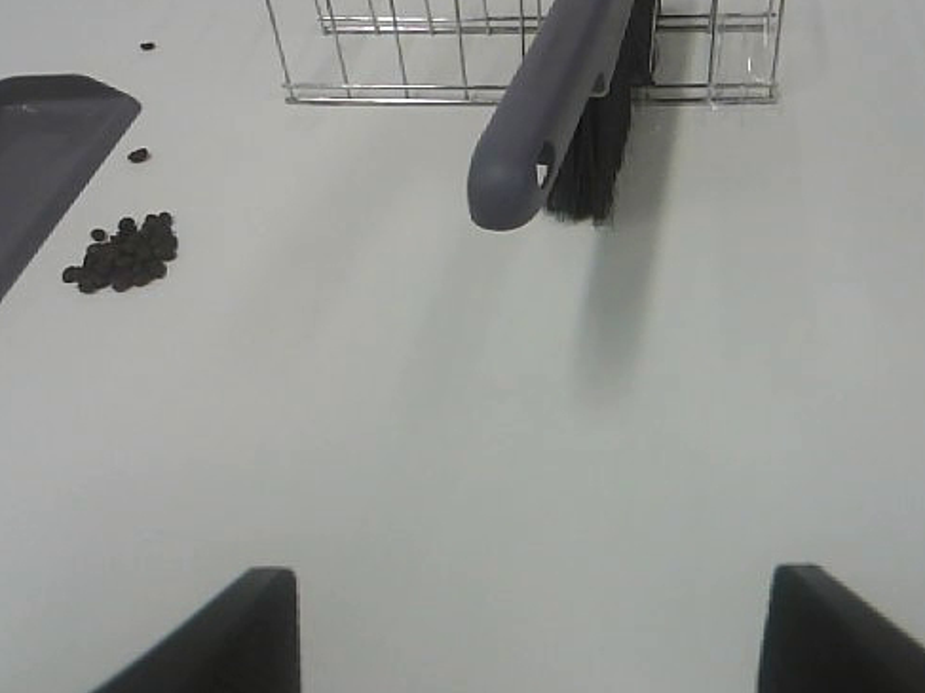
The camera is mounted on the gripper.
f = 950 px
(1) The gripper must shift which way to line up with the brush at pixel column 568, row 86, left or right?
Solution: right
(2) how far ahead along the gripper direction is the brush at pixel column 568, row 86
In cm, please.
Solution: 28.0 centimeters
